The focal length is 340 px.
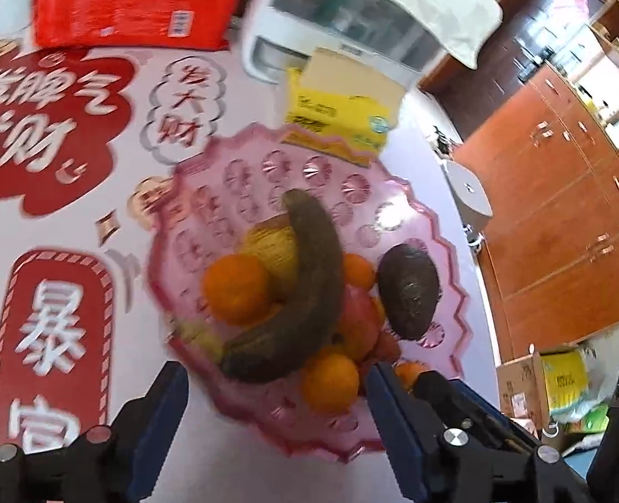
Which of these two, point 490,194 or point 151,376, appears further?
point 490,194

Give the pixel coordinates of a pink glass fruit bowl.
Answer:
(453, 289)

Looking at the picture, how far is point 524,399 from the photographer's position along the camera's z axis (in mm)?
1160

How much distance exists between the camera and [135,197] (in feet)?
0.90

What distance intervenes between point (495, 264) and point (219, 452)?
6.176 ft

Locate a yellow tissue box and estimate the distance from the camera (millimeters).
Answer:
(342, 101), 385 millimeters

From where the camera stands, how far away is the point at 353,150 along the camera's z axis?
0.33m

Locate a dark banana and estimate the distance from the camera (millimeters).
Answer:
(309,289), 205 millimeters

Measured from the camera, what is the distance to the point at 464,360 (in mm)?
363

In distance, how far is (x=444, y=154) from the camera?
216.8 cm

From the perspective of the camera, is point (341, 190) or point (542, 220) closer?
point (341, 190)

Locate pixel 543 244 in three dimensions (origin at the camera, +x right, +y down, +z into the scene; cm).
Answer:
(120.3, -6.3, 144.6)

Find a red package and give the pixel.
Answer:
(137, 1)

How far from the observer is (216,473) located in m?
0.20

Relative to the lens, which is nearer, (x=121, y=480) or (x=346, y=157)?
(x=121, y=480)

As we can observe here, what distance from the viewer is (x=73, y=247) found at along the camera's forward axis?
0.23 m

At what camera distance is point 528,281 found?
1502 mm

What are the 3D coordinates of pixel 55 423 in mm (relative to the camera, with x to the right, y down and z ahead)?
(-171, 114, 161)

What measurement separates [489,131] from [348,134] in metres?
1.91

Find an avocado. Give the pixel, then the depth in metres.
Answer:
[408, 289], 0.273 metres

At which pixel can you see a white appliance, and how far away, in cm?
[359, 13], 35.8 cm

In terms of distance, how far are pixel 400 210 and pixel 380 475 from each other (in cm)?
25.5

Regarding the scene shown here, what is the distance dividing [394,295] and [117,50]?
0.47 m
